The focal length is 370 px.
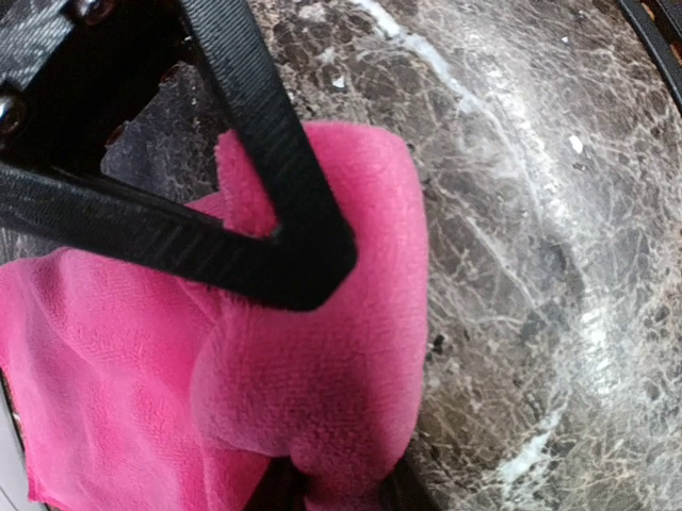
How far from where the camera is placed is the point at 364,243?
6.6cm

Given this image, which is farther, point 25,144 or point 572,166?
point 572,166

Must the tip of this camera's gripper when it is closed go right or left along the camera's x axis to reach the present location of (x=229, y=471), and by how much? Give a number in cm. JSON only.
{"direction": "left", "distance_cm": 2.9}

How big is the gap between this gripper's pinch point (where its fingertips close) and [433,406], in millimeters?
29

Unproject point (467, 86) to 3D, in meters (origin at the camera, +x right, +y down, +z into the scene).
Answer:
(0.038, -0.048, 0.090)

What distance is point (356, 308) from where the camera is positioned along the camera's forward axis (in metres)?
0.066

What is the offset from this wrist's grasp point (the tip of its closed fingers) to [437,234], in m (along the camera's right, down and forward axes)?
(0.025, -0.060, 0.001)

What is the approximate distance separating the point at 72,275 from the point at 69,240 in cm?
8.0

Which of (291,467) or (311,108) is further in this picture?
(311,108)

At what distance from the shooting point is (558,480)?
8.1 centimetres

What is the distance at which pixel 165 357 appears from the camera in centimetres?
10.8

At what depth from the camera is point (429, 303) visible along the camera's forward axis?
0.309ft

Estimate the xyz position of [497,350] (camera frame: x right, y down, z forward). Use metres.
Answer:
(0.044, 0.025, 0.088)

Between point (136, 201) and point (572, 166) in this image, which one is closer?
point (136, 201)

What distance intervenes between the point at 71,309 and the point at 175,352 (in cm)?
4.4

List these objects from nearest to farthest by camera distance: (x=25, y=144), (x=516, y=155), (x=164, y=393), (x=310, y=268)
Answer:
1. (x=25, y=144)
2. (x=310, y=268)
3. (x=516, y=155)
4. (x=164, y=393)

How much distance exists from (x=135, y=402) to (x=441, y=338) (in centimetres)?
10.3

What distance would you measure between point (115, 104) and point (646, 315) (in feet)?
0.455

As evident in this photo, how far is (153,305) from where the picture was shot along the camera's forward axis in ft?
0.356

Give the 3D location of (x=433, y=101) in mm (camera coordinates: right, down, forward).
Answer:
(28, -43, 93)

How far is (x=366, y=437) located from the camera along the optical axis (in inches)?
2.63

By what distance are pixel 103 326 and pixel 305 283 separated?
8.6 centimetres

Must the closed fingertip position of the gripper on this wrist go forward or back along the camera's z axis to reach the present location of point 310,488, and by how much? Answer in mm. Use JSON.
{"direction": "back", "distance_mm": 25}

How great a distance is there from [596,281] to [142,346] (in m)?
0.139

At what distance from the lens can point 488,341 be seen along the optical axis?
3.51 inches

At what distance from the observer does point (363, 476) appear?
0.067 metres

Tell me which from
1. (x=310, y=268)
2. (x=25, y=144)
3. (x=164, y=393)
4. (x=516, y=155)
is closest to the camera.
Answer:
(x=25, y=144)
